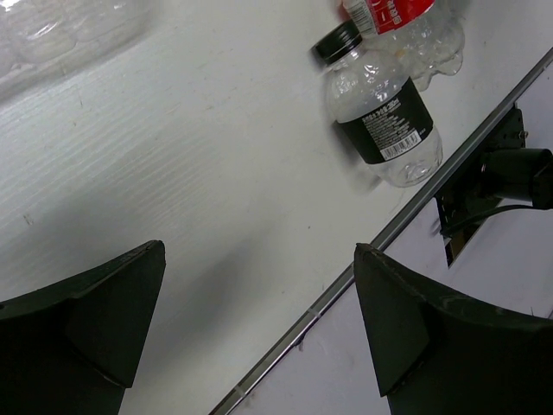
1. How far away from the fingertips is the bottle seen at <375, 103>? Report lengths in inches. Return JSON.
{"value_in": 6.2}
